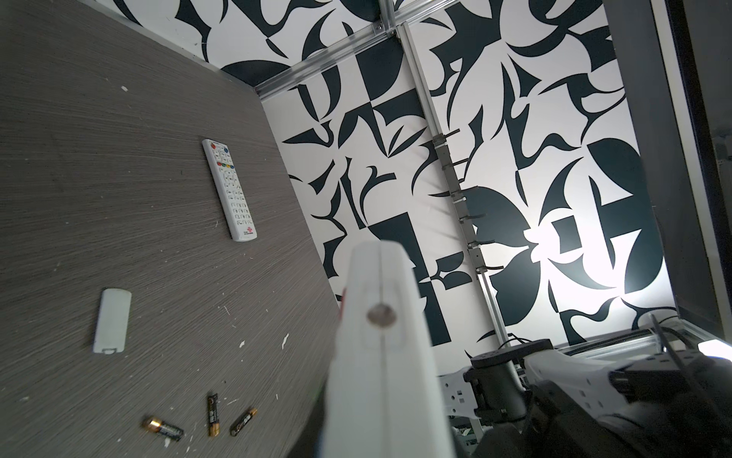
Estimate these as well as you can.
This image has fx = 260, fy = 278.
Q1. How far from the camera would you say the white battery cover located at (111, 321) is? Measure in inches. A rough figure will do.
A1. 10 in

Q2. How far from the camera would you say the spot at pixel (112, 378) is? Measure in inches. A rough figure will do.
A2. 10 in

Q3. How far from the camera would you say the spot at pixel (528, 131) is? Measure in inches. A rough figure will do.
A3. 28 in

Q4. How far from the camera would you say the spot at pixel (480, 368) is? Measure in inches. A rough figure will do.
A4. 16 in

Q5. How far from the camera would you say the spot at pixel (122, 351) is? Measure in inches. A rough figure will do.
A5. 11 in

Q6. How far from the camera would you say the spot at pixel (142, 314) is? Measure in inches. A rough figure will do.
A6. 12 in

